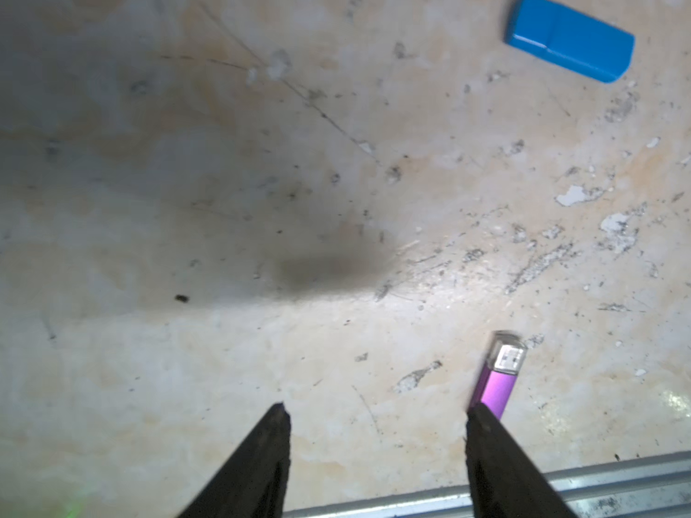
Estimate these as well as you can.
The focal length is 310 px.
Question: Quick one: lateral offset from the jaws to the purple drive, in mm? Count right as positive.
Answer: +59

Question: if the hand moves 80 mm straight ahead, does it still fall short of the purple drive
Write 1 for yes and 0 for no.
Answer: 0

